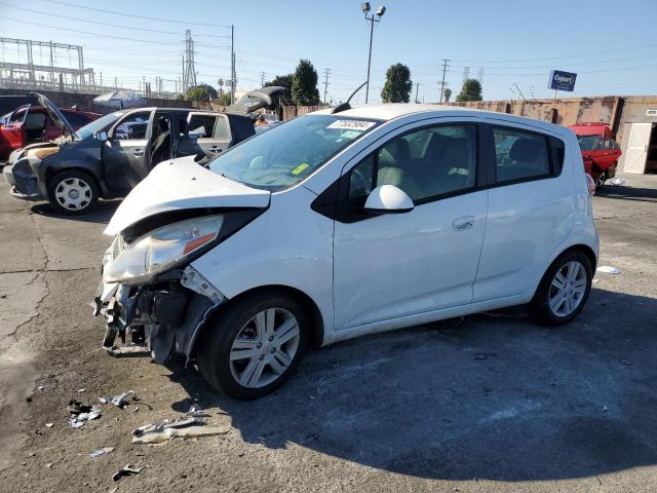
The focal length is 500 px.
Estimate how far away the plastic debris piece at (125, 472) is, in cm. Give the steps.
Edges: (112, 478), (142, 468)
Actual size ≈ 15.4 cm
Size in pixels = sqrt((142 - 112)^2 + (478 - 468)^2) = 32 px
Depth = focal length * actual size / size in pixels = 500 * 15.4 / 32 = 240.6 cm
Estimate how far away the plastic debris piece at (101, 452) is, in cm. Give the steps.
Edges: (89, 456), (114, 447)
Actual size ≈ 13.3 cm
Size in pixels = sqrt((114 - 89)^2 + (456 - 447)^2) = 27 px
Depth = focal length * actual size / size in pixels = 500 * 13.3 / 27 = 246.3 cm
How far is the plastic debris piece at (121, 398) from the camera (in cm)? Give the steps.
Edges: (108, 403), (135, 394)
Actual size ≈ 17.2 cm
Size in pixels = sqrt((135 - 108)^2 + (403 - 394)^2) = 28 px
Depth = focal length * actual size / size in pixels = 500 * 17.2 / 28 = 307.1 cm
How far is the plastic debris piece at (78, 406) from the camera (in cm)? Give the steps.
Edges: (67, 403), (90, 411)
Actual size ≈ 14.4 cm
Size in pixels = sqrt((90 - 67)^2 + (411 - 403)^2) = 24 px
Depth = focal length * actual size / size in pixels = 500 * 14.4 / 24 = 300.0 cm
